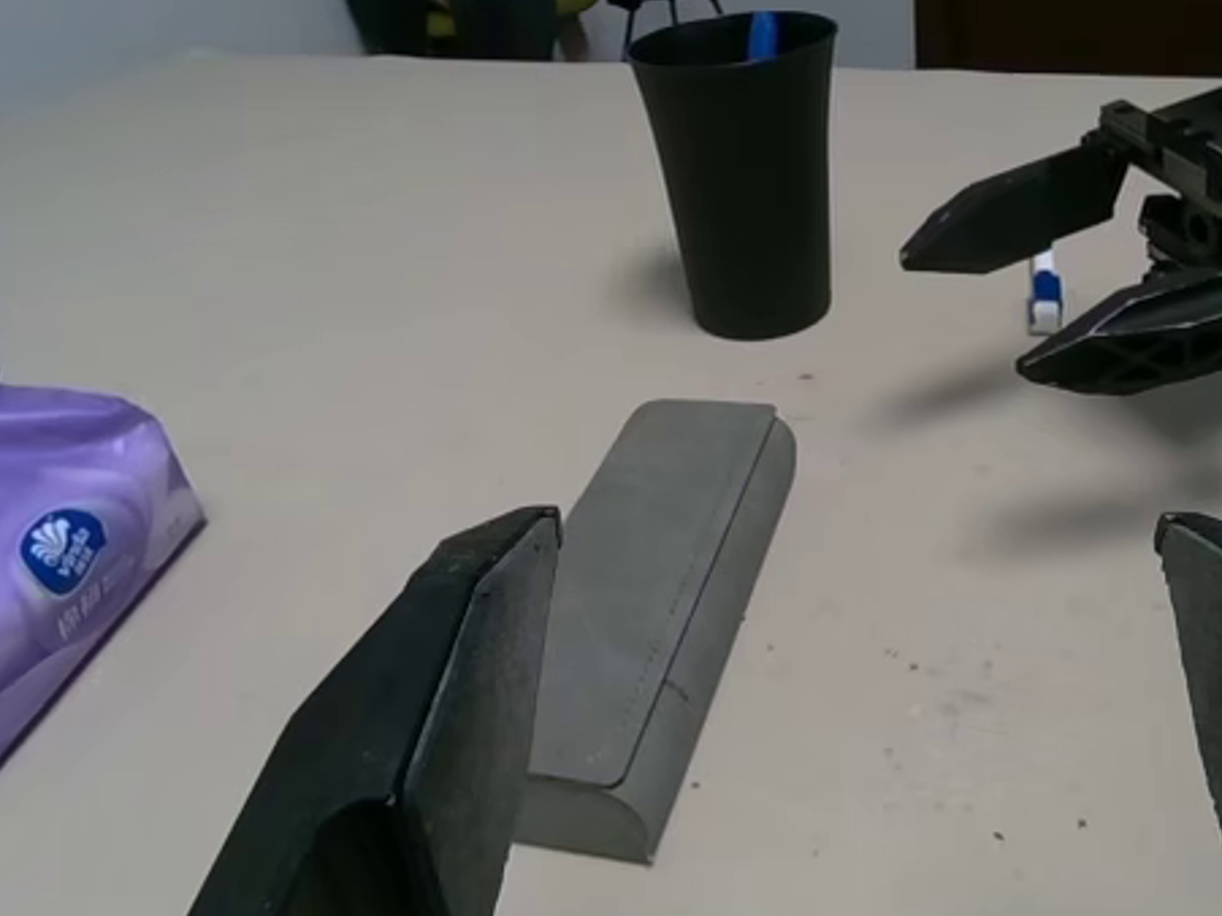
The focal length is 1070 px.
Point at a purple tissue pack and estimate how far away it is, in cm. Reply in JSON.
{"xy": [39, 502], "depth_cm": 30.2}
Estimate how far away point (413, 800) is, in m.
0.07
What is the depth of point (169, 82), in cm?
102.7
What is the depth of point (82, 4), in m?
1.41
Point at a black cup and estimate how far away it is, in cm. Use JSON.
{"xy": [738, 123], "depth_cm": 37.8}
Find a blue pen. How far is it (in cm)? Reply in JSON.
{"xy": [762, 33], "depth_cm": 42.3}
